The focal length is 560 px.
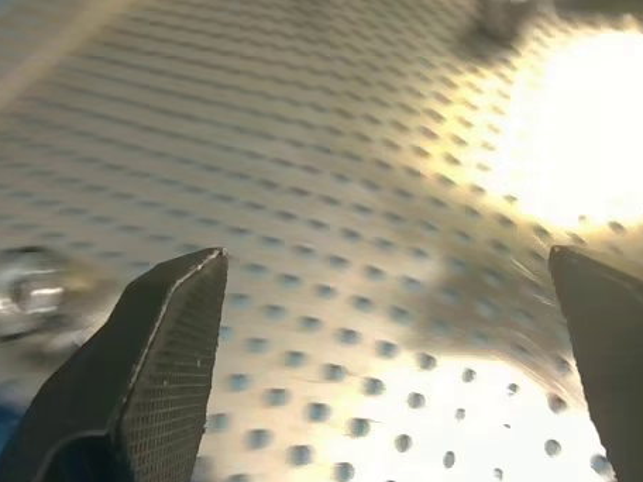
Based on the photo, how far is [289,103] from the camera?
0.308 meters

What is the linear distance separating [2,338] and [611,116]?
1.017ft

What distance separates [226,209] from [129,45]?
0.537 ft

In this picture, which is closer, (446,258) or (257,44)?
(446,258)

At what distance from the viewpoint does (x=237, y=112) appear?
0.304 m

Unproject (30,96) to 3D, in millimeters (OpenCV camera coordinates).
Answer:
(-169, -84, 318)

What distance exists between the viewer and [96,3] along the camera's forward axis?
1.175 feet

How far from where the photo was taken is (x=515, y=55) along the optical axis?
1.094 ft

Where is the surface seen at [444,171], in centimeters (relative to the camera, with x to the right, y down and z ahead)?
(6.1, -3.5, 27.1)

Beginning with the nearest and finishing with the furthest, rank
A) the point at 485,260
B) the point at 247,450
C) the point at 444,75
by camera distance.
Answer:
the point at 247,450, the point at 485,260, the point at 444,75

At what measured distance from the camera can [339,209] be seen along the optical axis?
0.257 m

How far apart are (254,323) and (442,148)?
134 millimetres

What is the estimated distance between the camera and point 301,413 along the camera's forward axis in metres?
0.196

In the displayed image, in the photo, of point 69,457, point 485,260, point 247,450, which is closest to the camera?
point 69,457

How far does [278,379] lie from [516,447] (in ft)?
0.279

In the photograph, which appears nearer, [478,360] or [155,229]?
[478,360]

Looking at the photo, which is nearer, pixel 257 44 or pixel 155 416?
pixel 155 416

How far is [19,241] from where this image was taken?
0.248 meters

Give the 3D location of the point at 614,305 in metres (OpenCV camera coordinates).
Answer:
(0.044, 0.010, 0.082)

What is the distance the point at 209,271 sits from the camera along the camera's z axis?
0.096 meters

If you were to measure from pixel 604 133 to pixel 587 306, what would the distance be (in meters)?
0.232

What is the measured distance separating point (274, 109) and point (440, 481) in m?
0.207

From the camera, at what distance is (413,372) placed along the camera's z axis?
20.4 cm
